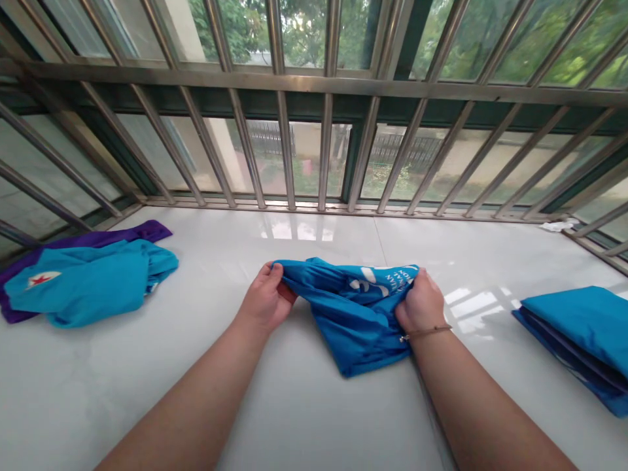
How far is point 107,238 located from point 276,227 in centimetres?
45.3

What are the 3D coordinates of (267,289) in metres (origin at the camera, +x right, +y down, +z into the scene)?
(-0.076, 0.120, 0.350)

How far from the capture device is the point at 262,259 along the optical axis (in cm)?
61.6

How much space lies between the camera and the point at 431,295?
0.33m

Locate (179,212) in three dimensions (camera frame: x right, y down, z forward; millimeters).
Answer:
(-444, -104, 699)

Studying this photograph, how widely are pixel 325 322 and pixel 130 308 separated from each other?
36.7 cm

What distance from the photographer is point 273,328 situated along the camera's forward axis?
34.2 cm

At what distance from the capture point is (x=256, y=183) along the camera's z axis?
61.2 cm

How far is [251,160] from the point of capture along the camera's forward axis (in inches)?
22.06

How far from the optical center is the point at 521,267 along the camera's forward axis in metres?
0.75

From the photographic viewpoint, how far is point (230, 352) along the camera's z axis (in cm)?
29.9

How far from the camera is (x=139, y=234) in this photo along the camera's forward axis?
1.845 ft

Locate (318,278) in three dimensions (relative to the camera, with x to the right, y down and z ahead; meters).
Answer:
(0.009, 0.101, 0.369)

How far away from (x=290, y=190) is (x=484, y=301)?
45.65 inches

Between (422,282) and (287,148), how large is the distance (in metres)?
0.50

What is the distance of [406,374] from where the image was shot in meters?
0.33
